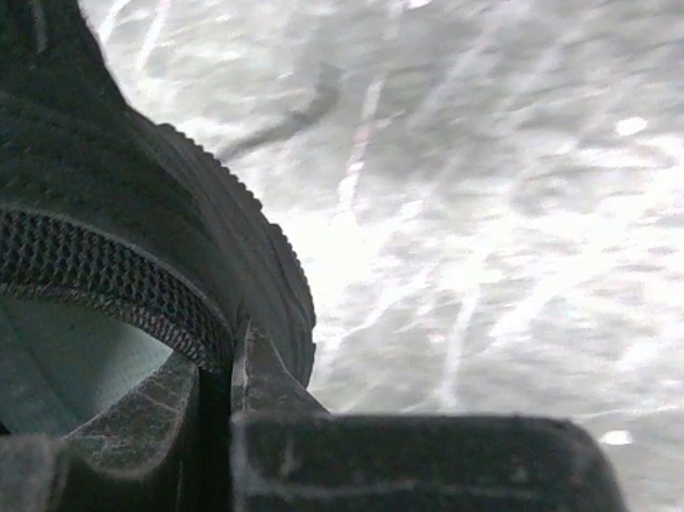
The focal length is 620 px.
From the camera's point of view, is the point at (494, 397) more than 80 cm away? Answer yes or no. no
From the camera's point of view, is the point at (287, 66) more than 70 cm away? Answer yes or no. no
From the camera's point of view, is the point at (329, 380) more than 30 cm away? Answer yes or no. yes
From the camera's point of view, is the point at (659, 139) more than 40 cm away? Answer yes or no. no
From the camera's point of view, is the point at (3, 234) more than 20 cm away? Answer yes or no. no
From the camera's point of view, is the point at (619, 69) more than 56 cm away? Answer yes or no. no
